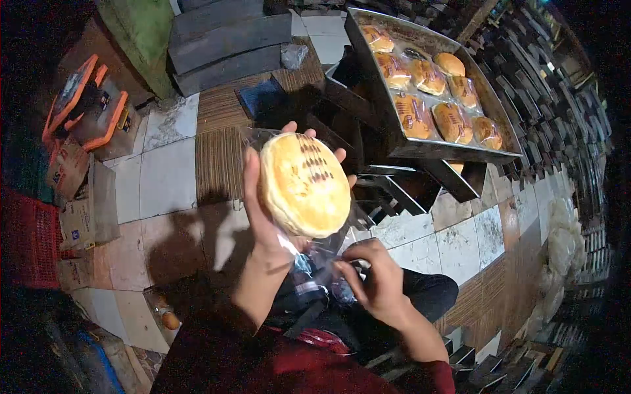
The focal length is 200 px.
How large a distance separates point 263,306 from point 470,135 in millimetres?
486

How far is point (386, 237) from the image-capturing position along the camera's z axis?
3.046 feet

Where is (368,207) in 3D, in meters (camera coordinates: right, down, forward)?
(0.221, 0.039, 0.762)

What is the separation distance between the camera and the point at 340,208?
0.680 feet

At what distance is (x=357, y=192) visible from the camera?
0.762 meters

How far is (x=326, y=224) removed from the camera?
18.7cm

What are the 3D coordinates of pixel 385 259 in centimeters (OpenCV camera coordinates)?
(7.9, 6.7, 20.0)

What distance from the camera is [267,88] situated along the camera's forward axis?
1037 millimetres

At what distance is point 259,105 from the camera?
39.96 inches

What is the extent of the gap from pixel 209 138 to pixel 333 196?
96.4 cm

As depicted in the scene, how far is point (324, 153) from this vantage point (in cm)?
21.7

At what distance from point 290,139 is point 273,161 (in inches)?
1.51

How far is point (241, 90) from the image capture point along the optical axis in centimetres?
102.2

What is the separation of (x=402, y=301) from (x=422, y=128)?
0.271 m

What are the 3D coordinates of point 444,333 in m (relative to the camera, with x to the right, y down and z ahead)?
(0.845, 0.865, 0.845)

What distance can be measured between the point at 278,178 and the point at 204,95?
119.8 centimetres

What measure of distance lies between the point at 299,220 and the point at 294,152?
68mm

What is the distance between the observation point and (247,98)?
101.2 centimetres

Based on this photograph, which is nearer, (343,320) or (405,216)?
(343,320)
